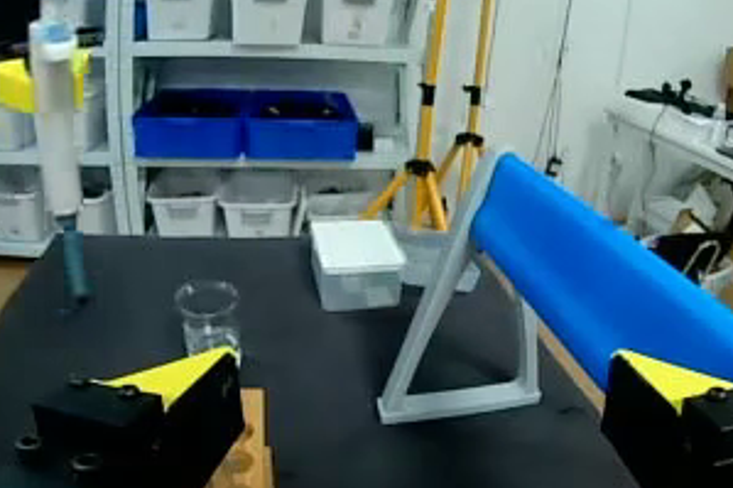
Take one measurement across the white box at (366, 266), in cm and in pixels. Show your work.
Physical size ≈ 11.0 cm
Edges: (312, 266), (403, 266)
Size in the image = 403 − 312 = 91 px
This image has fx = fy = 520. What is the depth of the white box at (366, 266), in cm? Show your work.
Distance from the camera = focal length × physical size ÷ size in the image = 520 × 11.0 ÷ 91 = 62.9 cm
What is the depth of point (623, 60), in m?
2.72
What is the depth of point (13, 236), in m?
1.70
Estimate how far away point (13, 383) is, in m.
0.38
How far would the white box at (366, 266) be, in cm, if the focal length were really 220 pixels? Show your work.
Distance from the camera = focal length × physical size ÷ size in the image = 220 × 11.0 ÷ 91 = 26.6 cm
